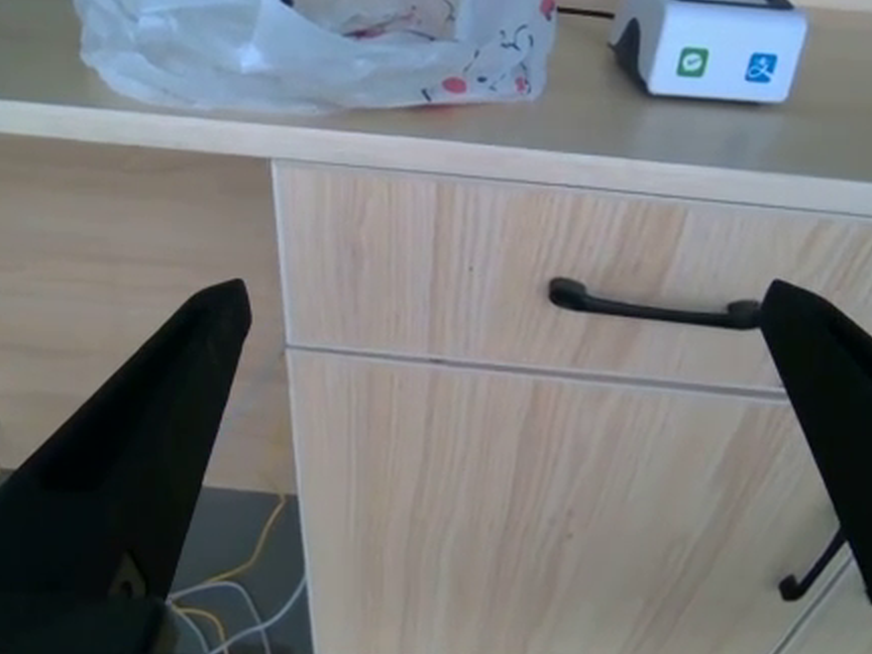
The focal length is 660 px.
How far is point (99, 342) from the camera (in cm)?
106.2
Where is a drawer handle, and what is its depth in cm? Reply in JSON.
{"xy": [568, 293], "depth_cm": 38.7}
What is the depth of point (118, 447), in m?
0.086
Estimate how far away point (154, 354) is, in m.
0.099
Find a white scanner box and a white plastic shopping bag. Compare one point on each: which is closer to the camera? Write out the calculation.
White scanner box: pixel (711, 31), depth ≈ 40.4 cm
White plastic shopping bag: pixel (469, 51), depth ≈ 34.6 cm
Comparison: 34.6 < 40.4
Closer: white plastic shopping bag
